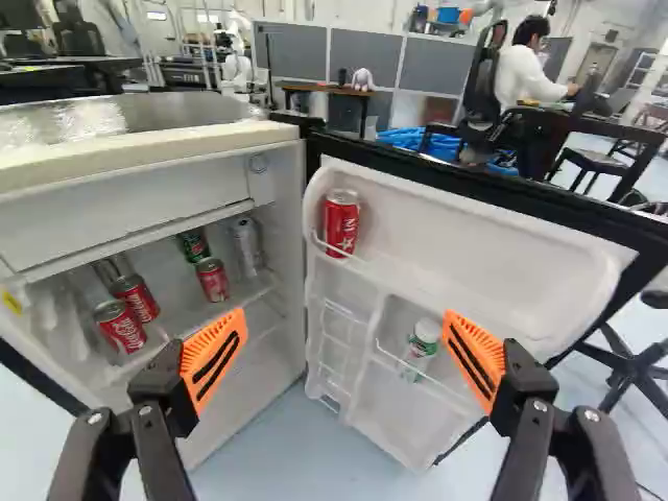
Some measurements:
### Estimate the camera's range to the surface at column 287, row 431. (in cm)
~74.5 cm

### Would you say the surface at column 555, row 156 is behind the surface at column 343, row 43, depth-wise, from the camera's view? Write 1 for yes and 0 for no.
0

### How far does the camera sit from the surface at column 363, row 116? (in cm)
~292.9 cm

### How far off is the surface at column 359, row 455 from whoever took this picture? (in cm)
~71.5 cm

